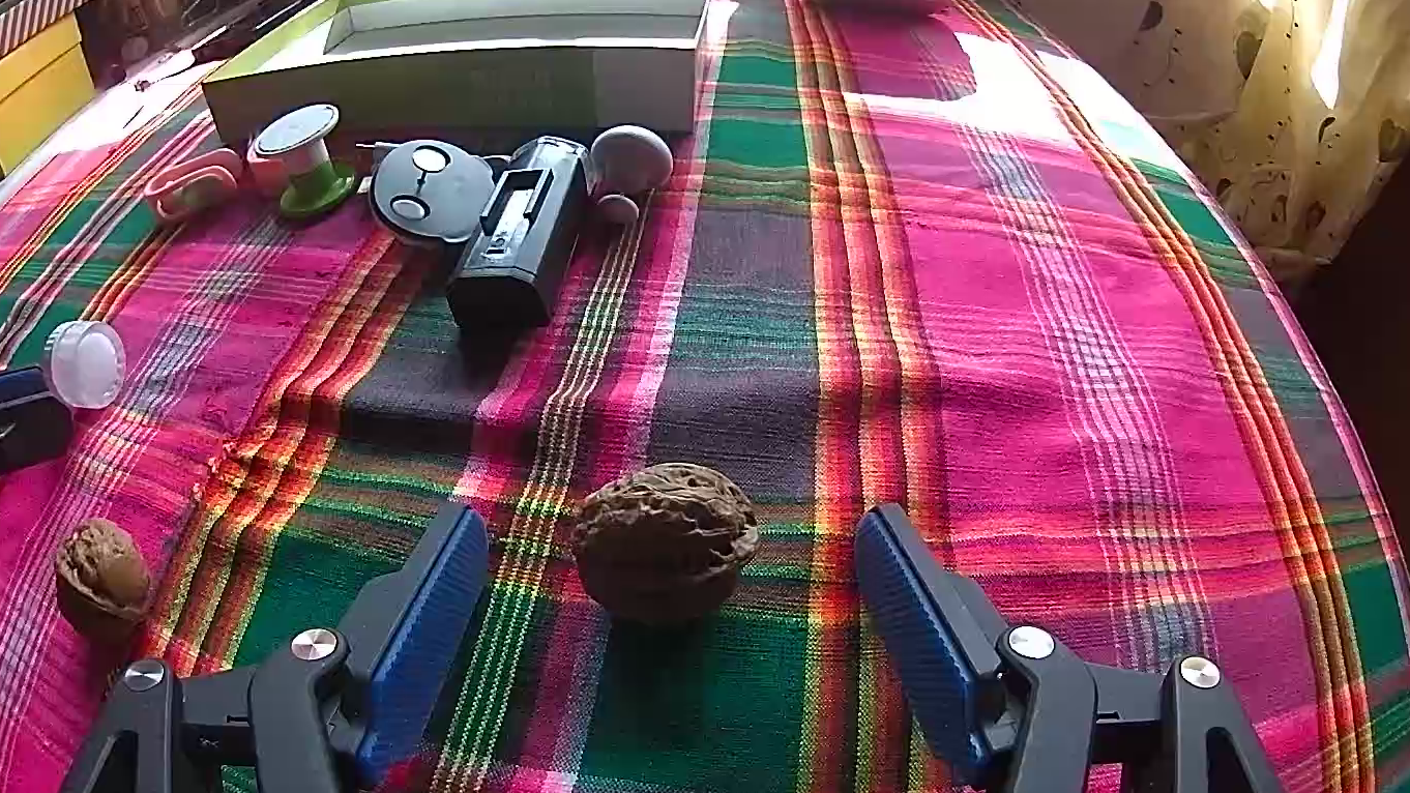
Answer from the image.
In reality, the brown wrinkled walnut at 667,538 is 3 centimetres wide.
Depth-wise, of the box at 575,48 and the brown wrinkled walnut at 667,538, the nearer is the brown wrinkled walnut.
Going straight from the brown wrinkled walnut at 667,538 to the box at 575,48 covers 19 centimetres.
